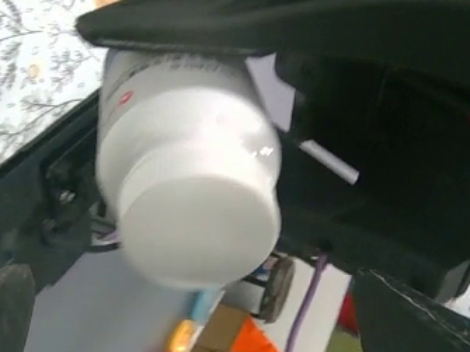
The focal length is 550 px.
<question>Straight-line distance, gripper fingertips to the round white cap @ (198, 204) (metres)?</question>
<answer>0.030 m</answer>
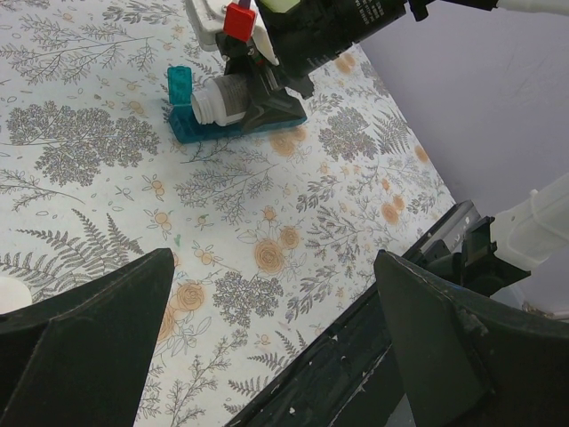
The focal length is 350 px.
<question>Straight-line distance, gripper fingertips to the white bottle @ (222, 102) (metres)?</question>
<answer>0.246 m</answer>
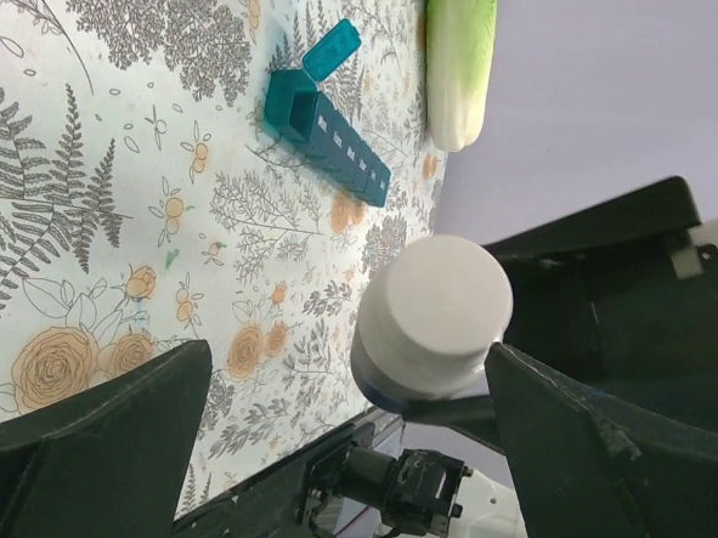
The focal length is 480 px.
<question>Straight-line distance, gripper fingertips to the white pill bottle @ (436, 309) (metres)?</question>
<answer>0.031 m</answer>
